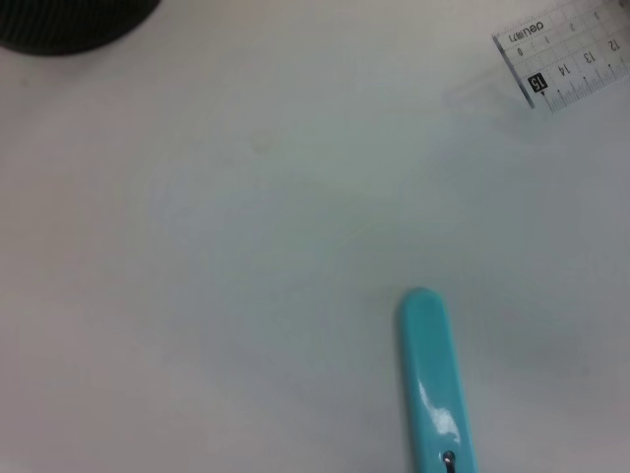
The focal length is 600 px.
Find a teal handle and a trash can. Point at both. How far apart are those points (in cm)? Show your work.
Teal handle: at (440, 431), depth ≈ 18.2 cm
Trash can: at (35, 27), depth ≈ 17.6 cm
Gap across the image ≈ 16.9 cm
Depth gap = 18.2 − 17.6 = 0.6 cm
Total distance = √(gap across the image² + depth gap²) = √(16.9² + 0.6²) = 16.9 cm
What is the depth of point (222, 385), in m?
0.186
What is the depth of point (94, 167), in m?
0.191
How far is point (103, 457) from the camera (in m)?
0.182
